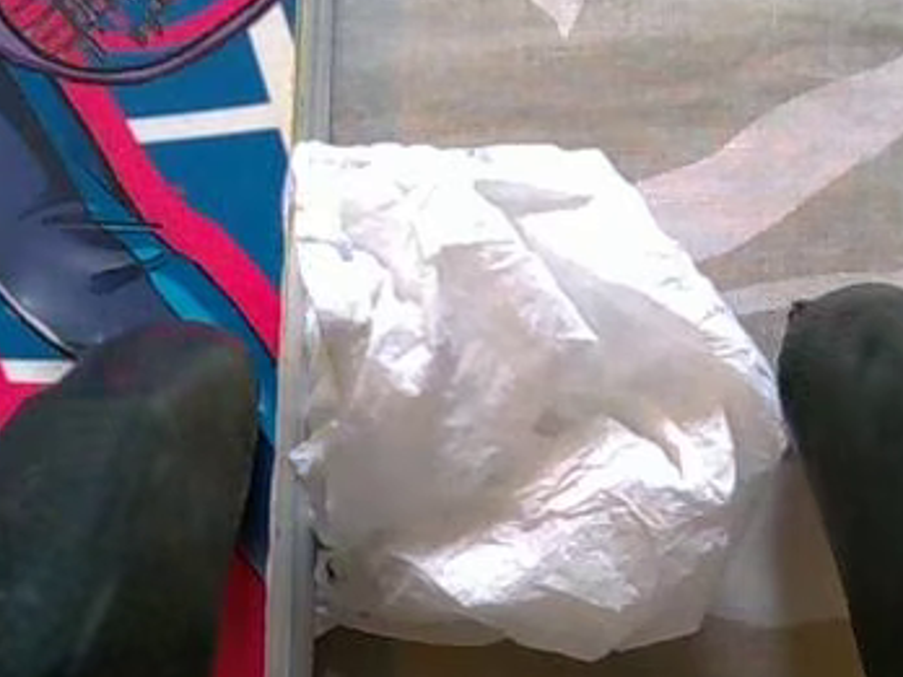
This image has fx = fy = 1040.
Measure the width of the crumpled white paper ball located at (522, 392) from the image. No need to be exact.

5 centimeters.

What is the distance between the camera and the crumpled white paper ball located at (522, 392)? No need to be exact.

9 centimeters.

